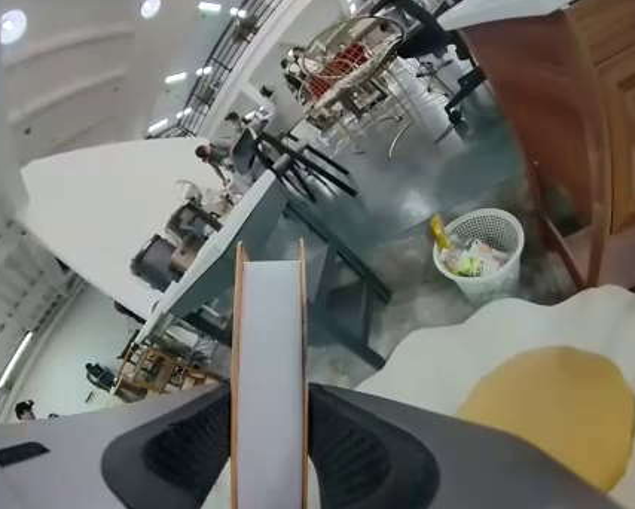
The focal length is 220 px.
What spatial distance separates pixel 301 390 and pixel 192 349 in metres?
2.64

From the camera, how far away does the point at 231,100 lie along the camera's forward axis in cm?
583.0

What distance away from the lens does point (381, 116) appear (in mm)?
2237

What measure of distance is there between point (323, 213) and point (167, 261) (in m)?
2.09

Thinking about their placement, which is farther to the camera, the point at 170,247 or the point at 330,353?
the point at 170,247

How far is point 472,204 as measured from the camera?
733 mm

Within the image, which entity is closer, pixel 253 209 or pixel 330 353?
pixel 253 209

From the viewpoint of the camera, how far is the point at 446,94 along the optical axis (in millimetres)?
1423

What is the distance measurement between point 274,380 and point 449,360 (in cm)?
59.8

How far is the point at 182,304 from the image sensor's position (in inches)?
32.32

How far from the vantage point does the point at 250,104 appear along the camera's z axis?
19.534ft

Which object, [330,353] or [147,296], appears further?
[147,296]

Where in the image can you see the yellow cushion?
(549, 411)

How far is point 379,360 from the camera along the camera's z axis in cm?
86.3

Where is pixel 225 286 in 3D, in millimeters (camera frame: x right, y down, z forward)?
(-276, 95, 640)

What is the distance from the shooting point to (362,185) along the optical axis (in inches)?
57.89

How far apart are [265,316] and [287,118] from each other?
55.50 inches

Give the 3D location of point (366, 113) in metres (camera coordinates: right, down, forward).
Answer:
(0.706, -1.885, 2.869)
